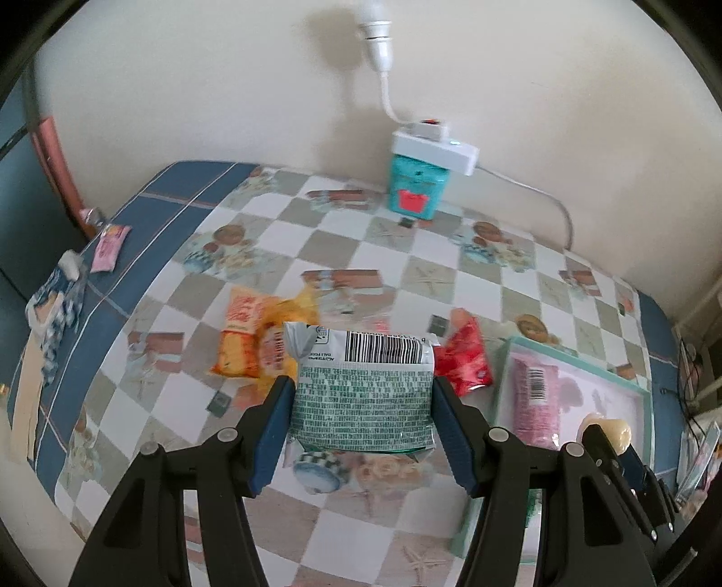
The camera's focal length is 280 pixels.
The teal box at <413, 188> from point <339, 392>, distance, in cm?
approx 33.1 centimetres
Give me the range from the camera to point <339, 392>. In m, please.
I'd say 0.106 metres.
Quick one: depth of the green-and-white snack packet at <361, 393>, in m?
The depth is 0.107 metres.
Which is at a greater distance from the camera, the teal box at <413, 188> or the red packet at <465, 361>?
My answer is the teal box.
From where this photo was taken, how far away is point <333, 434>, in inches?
The camera is 4.1 inches from point <333, 434>.
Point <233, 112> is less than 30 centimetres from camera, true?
no
